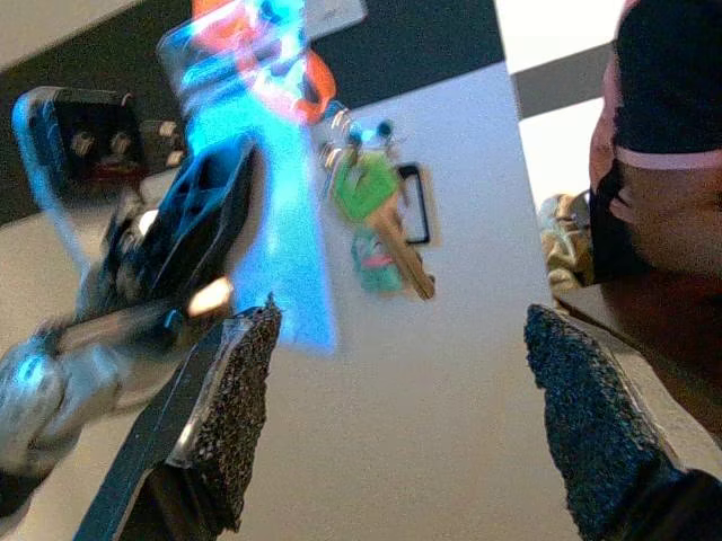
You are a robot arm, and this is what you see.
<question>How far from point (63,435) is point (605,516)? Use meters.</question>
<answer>Roughly 0.248 meters</answer>
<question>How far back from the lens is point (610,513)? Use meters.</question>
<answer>Roughly 0.075 meters</answer>
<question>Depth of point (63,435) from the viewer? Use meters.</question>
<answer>Roughly 0.230 meters</answer>
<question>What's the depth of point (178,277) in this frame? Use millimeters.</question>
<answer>Roughly 168 millimeters</answer>
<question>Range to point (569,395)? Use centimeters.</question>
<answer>Roughly 8.9 centimeters</answer>
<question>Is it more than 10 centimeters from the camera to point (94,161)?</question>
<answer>Yes</answer>
